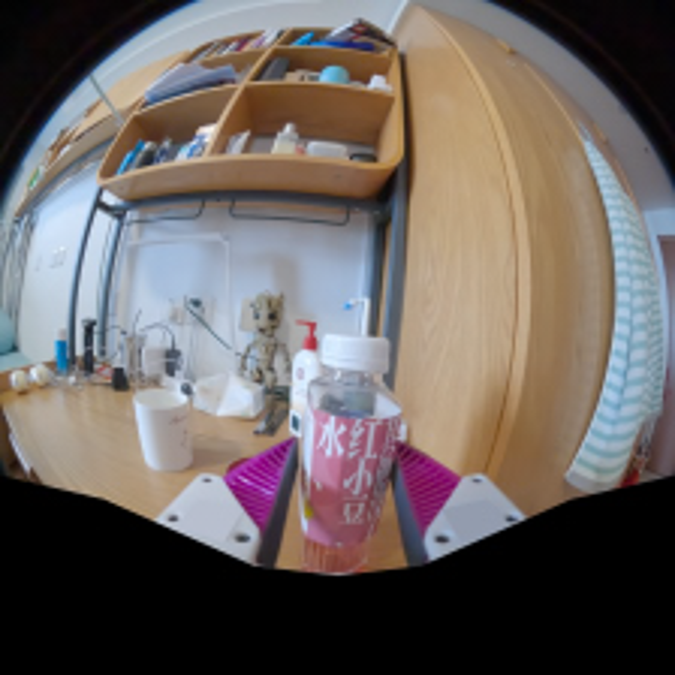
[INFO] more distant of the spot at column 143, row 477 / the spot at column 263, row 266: the spot at column 263, row 266
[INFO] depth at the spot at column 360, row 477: 12 cm
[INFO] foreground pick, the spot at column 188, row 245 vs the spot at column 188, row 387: the spot at column 188, row 387
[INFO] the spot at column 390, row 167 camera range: 44 cm
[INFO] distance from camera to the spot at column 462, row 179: 29 cm
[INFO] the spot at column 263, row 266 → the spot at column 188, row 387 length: 36 cm
